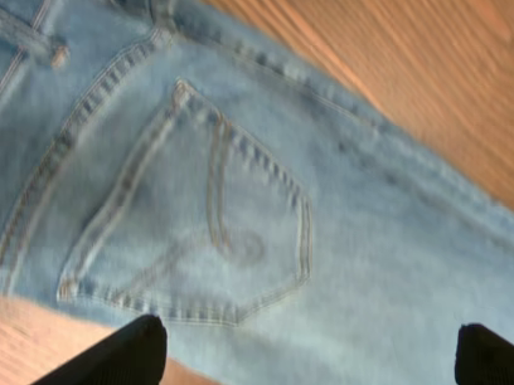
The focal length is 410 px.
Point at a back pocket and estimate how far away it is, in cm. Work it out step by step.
Position in the image: (190, 253)
Opposite edges: (114, 186), (291, 291)
Size in pixels = √((291 - 114)² + (291 - 186)²) = 206 px
True size ≈ 14.8 cm
Depth = focal length × true size / size in pixels = 410 × 14.8 / 206 = 29.5 cm
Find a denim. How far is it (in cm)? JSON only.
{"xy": [156, 174], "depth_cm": 27.3}
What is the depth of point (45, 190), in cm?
25.5
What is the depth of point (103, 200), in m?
0.266
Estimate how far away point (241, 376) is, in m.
0.322
